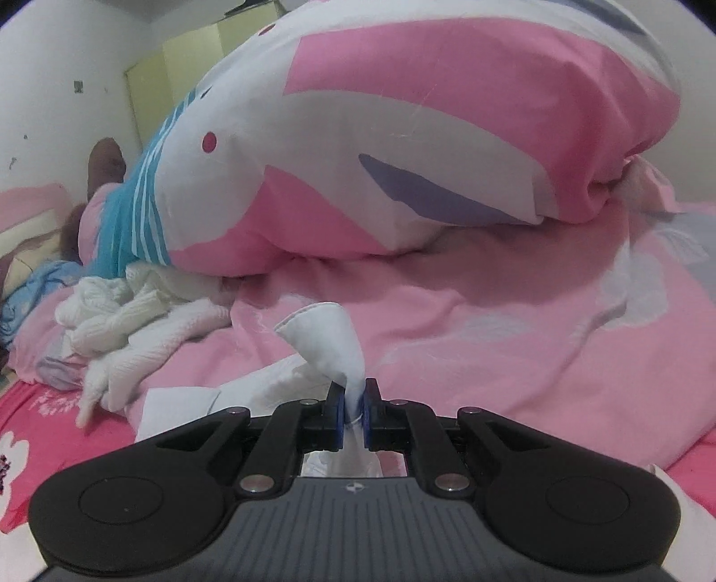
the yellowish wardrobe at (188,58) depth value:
1283 millimetres
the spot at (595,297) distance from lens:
229 millimetres
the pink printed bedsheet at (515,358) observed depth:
222 millimetres
